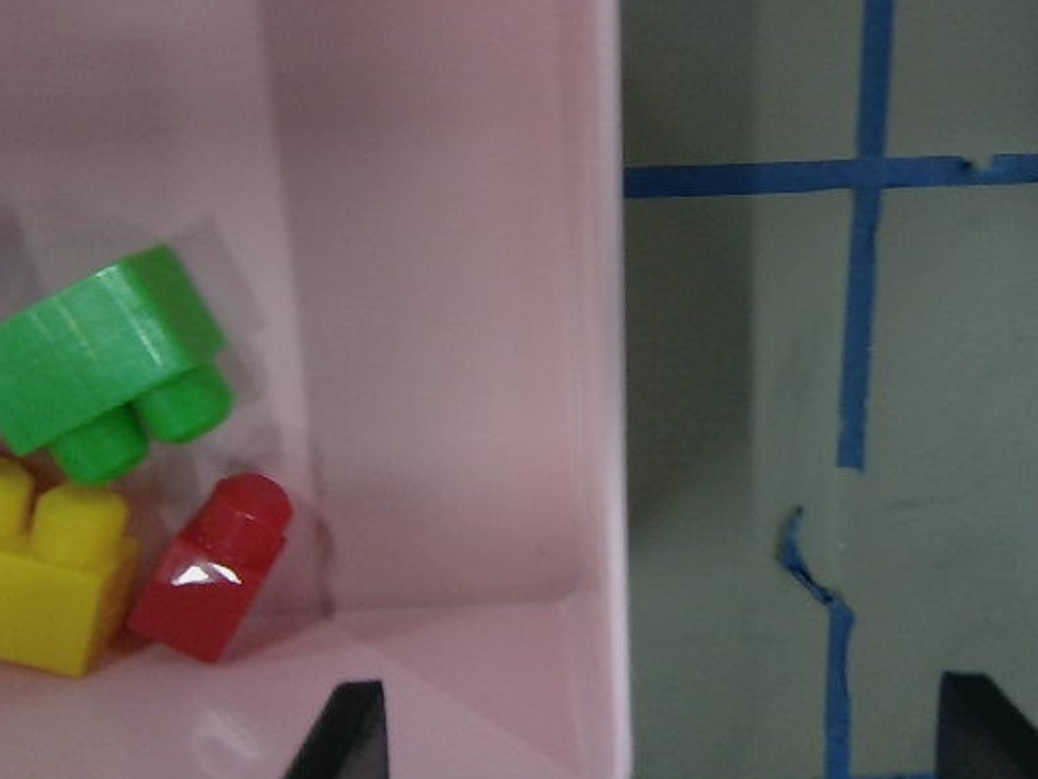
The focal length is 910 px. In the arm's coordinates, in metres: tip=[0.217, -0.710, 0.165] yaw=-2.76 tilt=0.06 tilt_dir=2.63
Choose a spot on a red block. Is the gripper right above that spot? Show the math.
Red block: pixel (207, 581)
Going straight down, the gripper lands at: (629, 570)
Gap right in the picture ≈ -0.132 m
Gap up in the picture ≈ -0.029 m
Picture right, in the arm's axes = (cos(yaw), sin(yaw)) = (cos(-2.76), sin(-2.76)) = (-0.928, -0.372)
Picture up, in the arm's axes = (-sin(yaw), cos(yaw)) = (0.372, -0.928)
Move = gap right · picture right + gap up · picture up = -0.132 · (-0.928, -0.372) + (-0.029) · (0.372, -0.928) = (0.112, 0.076) m
Goal = tip + move = (0.217, -0.710) + (0.112, 0.076) = (0.329, -0.634) m
Length of the move = √(0.112² + 0.076²) = 0.135 m
Lined up (within 0.02 m)? 0.135 ≥ 0.02, so no
